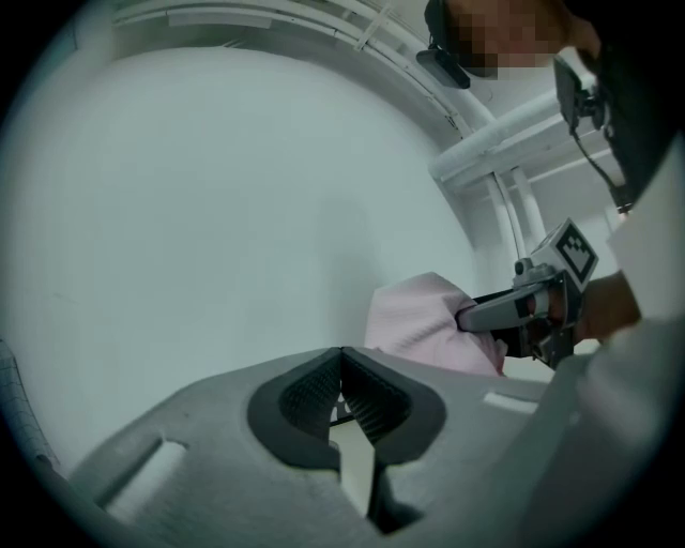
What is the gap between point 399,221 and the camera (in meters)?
0.652

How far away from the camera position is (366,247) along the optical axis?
544mm

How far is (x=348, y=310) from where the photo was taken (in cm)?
47.6

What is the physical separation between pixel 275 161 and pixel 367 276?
47.9 centimetres

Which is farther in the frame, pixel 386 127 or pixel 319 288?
pixel 386 127

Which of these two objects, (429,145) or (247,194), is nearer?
(247,194)

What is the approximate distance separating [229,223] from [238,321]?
0.246 m

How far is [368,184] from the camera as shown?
0.600 metres

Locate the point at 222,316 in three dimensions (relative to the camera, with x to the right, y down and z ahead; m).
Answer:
(-0.280, 0.100, 0.320)

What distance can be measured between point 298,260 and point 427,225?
0.686 m

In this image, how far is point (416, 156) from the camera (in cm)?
86.3

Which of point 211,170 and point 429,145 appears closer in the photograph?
point 211,170

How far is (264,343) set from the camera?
1.167ft

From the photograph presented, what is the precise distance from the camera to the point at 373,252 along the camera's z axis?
55.4cm

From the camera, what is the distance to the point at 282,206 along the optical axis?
42.4 cm

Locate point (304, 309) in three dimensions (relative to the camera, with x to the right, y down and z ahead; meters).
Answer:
(-0.101, 0.096, 0.416)

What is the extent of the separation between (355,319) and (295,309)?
7.31 inches
